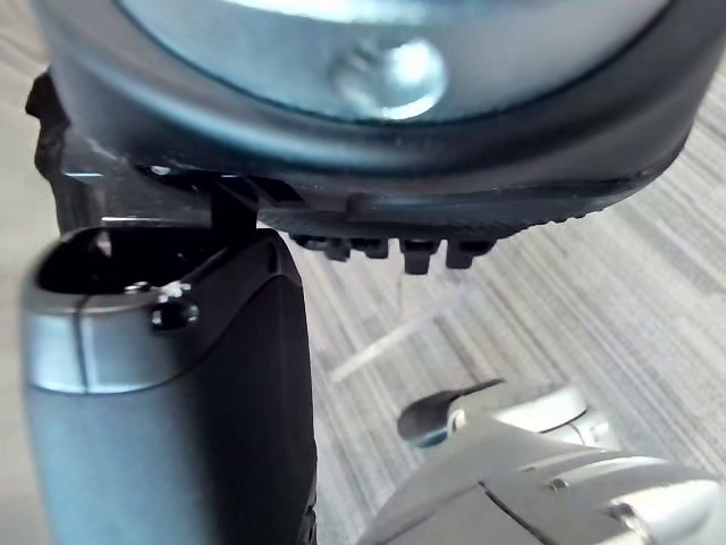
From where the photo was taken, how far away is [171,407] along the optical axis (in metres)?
0.039

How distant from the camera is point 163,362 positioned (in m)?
0.038

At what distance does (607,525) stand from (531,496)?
2.5cm

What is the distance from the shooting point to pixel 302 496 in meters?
0.060

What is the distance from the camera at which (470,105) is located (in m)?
0.040

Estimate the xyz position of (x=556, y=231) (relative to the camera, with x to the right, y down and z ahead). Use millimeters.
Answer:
(300, -76, 552)

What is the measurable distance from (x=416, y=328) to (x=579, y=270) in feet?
0.886

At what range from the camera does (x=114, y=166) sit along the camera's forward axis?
0.153ft

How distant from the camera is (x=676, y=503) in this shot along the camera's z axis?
137 mm

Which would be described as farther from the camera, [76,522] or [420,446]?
[420,446]

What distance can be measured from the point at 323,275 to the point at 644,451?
0.559m

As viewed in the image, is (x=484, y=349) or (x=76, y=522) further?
(x=484, y=349)

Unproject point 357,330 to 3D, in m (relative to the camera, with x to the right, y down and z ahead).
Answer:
(-0.023, 0.095, 0.607)

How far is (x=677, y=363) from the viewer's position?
1.580ft

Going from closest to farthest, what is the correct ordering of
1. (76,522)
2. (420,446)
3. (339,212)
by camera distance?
(76,522)
(339,212)
(420,446)

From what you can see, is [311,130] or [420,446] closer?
[311,130]

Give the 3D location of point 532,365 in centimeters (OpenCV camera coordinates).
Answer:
(24.8, 13.3, 52.4)

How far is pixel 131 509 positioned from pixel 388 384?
0.563 m

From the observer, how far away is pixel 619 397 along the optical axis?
48.9 centimetres

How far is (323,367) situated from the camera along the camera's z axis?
61.3cm

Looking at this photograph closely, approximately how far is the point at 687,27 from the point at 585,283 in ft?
1.888

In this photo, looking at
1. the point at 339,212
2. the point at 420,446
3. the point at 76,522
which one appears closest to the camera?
the point at 76,522

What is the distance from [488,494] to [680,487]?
87 millimetres
